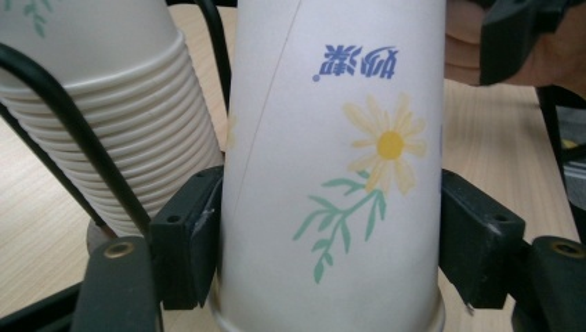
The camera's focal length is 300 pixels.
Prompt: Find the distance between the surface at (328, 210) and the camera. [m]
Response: That's 0.056 m.

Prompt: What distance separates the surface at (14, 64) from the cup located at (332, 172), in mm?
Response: 90 mm

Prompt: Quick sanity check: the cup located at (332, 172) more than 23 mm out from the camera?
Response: yep

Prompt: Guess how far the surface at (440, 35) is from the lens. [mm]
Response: It's roughly 62 mm from the lens.

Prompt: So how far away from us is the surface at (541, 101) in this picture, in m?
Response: The camera is 0.280 m from the surface at (541, 101).

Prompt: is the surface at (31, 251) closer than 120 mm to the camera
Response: nope

